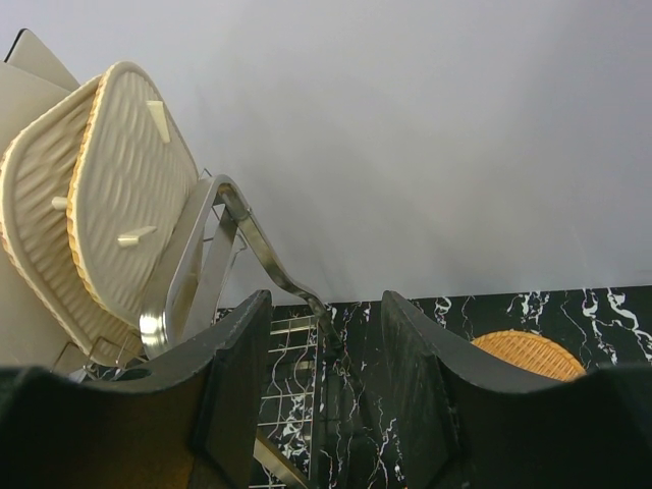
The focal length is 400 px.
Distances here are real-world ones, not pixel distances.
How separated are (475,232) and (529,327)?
0.17 meters

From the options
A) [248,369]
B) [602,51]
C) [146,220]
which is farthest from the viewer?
[602,51]

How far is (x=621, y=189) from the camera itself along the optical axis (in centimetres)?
49.1

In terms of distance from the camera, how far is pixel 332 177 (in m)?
0.55

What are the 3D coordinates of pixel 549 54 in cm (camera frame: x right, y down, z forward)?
(22.1, -19.6, 39.7)

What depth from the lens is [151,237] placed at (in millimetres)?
279

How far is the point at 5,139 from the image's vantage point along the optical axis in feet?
0.77

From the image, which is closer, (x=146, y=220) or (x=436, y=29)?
(x=146, y=220)

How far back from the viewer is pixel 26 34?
264 mm

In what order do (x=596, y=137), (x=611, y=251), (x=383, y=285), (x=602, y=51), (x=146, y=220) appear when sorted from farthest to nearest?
(x=383, y=285) → (x=611, y=251) → (x=596, y=137) → (x=602, y=51) → (x=146, y=220)

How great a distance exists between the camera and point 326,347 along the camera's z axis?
693 mm

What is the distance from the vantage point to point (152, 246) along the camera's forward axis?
28.0 cm

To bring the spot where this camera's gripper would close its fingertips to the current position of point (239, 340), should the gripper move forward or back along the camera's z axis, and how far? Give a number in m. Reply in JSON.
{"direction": "back", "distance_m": 0.049}

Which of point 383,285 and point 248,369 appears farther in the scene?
point 383,285

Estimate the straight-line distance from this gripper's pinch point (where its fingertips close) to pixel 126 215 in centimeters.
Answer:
17.3

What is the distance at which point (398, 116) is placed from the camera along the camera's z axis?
0.47 metres

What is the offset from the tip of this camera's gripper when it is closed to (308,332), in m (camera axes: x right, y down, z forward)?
(-0.038, 0.133, 0.578)

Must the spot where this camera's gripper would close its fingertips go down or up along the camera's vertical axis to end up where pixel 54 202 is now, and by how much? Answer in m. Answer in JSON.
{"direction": "up", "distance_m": 0.047}

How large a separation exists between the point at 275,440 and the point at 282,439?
0.01 metres

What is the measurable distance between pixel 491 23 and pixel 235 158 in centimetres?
34.6

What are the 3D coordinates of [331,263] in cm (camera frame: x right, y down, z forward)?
(0.3, 2.5, 68.3)

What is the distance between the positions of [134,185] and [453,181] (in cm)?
39.3

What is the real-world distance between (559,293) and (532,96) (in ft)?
1.14

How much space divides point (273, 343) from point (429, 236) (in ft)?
1.13

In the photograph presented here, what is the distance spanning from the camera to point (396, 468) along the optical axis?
0.53m

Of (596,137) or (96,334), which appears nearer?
(96,334)

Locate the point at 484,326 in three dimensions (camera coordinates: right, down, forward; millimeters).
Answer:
(246, 124, 633)
